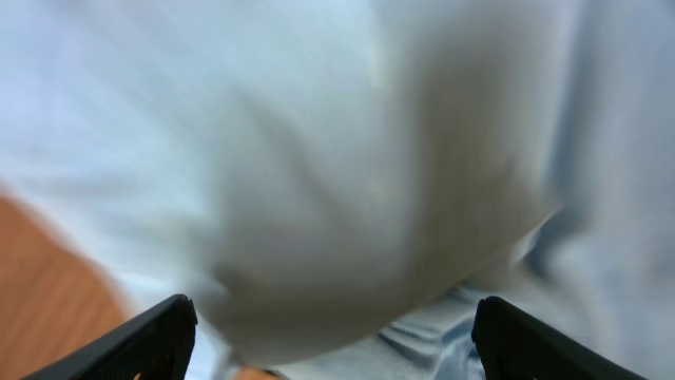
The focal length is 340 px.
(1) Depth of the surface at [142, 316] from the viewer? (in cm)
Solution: Approximately 7.7 centimeters.
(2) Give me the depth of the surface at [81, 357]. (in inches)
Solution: It's 2.4 inches away.
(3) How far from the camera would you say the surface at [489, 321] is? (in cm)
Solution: It's 8.7 centimeters away.
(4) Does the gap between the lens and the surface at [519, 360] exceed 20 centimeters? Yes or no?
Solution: No
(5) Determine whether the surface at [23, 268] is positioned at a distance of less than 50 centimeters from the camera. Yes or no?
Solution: Yes
